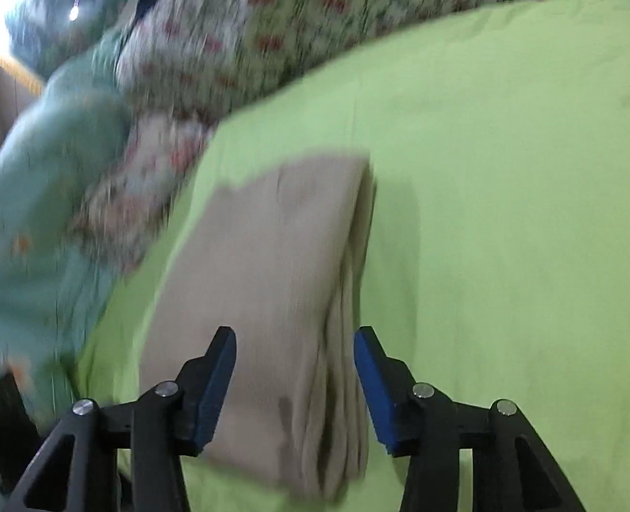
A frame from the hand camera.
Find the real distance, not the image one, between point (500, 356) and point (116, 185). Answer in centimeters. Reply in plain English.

Straight-line distance, point (500, 356) to point (116, 185): 75.4 centimeters.

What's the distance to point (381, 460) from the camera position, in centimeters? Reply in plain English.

Point (381, 460) is at a depth of 14.9 centimeters.

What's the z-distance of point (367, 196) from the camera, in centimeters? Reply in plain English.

Point (367, 196) lies at roughly 25.1 centimeters from the camera.

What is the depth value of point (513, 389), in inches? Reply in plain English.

The distance between the lens and point (513, 389) is 5.0 inches.

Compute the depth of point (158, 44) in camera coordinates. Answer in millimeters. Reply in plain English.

Along the camera's viewing axis, point (158, 44) is 448 millimeters out.

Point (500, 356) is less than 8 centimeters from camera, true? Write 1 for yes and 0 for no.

0

